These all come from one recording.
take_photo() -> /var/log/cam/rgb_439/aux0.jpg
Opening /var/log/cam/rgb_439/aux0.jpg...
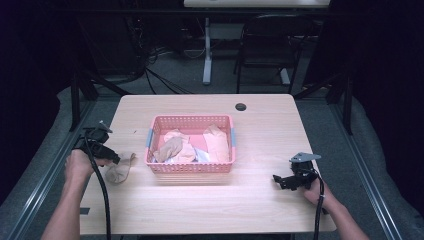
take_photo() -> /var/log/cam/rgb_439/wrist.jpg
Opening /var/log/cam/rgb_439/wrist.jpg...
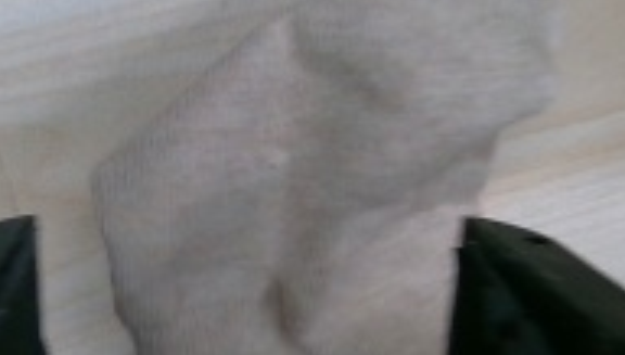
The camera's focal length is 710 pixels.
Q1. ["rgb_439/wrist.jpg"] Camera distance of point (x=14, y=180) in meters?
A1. 0.14 metres.

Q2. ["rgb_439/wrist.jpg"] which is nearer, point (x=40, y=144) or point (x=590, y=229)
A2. Point (x=40, y=144).

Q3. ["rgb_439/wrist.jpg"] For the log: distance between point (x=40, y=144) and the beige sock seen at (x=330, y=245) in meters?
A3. 0.06 metres.

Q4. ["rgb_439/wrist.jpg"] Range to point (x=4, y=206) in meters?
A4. 0.14 metres.

